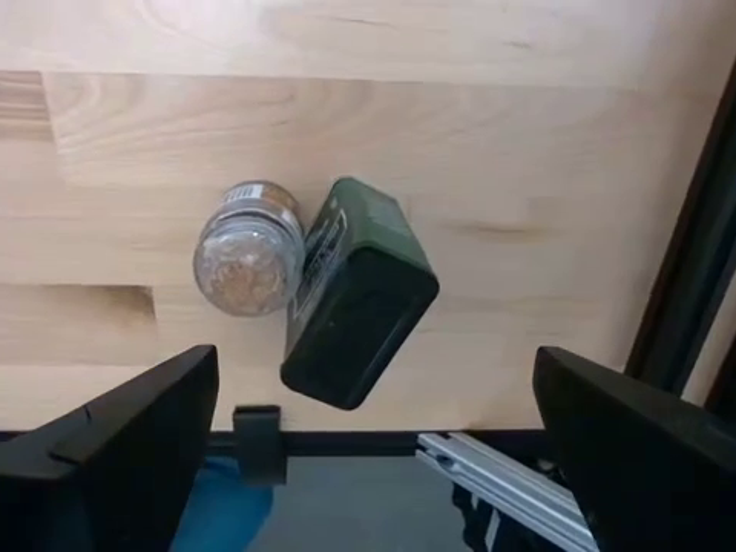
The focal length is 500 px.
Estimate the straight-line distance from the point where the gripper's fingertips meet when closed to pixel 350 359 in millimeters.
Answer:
53

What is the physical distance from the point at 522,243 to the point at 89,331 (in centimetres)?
21.3

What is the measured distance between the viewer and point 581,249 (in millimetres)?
240

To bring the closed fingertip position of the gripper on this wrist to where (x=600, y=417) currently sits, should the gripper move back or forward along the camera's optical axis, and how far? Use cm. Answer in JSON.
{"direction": "back", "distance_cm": 2.3}

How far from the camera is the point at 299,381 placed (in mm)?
164

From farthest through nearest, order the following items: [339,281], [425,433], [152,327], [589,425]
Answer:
[425,433]
[152,327]
[339,281]
[589,425]

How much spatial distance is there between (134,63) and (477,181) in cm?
15.0

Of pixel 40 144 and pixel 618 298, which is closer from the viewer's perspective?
pixel 40 144

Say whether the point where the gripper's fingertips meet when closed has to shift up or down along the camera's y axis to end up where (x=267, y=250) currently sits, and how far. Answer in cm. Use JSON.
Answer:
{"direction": "up", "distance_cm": 2.8}

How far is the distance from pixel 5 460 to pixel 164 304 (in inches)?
7.33

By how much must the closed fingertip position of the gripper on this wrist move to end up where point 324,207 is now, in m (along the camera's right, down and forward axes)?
(-0.021, -0.048, 0.104)

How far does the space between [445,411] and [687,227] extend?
0.146 meters

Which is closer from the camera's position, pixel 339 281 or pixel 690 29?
pixel 339 281

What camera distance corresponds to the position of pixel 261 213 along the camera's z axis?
181mm

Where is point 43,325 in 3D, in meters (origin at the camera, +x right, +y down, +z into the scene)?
(-0.159, 0.024, 0.230)

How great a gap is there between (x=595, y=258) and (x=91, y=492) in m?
0.236

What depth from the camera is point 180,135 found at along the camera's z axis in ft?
0.657

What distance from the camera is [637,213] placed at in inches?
9.27

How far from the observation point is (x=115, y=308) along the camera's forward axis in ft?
0.755

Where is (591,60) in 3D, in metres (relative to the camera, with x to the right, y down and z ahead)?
(0.089, -0.086, 0.205)

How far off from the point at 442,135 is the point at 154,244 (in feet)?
0.447

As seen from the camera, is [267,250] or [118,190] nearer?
[267,250]

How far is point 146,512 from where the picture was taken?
72mm

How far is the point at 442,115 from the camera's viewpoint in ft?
0.683

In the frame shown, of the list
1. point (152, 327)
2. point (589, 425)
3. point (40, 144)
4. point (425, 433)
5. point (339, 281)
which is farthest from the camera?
point (425, 433)

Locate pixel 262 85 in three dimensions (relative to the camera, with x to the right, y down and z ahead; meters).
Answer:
(-0.042, -0.077, 0.196)

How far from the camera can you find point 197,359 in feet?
0.304
